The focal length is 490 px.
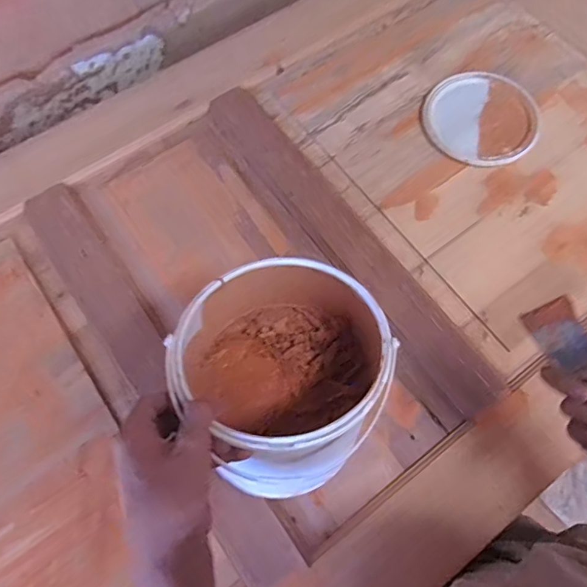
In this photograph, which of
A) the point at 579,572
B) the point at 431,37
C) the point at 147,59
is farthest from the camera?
the point at 147,59

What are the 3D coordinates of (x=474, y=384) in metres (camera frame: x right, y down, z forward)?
(0.225, 0.112, 0.578)

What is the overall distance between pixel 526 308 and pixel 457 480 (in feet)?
0.803

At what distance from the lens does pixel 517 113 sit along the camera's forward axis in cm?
72.3

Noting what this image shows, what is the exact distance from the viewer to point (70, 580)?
555 millimetres

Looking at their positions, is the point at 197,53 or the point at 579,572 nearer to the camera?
the point at 579,572

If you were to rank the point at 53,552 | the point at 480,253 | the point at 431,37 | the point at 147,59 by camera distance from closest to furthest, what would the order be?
1. the point at 53,552
2. the point at 480,253
3. the point at 431,37
4. the point at 147,59

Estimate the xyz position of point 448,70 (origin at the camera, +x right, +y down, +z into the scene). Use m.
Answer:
(0.255, -0.364, 0.766)

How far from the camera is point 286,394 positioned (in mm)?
486

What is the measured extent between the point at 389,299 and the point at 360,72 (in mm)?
414

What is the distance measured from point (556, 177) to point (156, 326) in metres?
0.604

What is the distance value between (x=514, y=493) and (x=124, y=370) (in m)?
0.493

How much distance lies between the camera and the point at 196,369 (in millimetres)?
497

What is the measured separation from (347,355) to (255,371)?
95mm

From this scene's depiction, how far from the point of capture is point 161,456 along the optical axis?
35.1cm

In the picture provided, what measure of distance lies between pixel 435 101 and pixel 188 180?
15.68 inches

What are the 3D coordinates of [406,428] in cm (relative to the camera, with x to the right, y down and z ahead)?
(13.9, 16.3, 57.7)

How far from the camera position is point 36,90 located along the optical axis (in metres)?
0.895

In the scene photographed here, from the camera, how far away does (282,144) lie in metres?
0.749

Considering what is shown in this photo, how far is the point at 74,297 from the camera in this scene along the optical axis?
686 millimetres

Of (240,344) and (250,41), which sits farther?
(250,41)

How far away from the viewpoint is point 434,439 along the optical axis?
570 mm

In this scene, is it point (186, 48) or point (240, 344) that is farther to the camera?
point (186, 48)
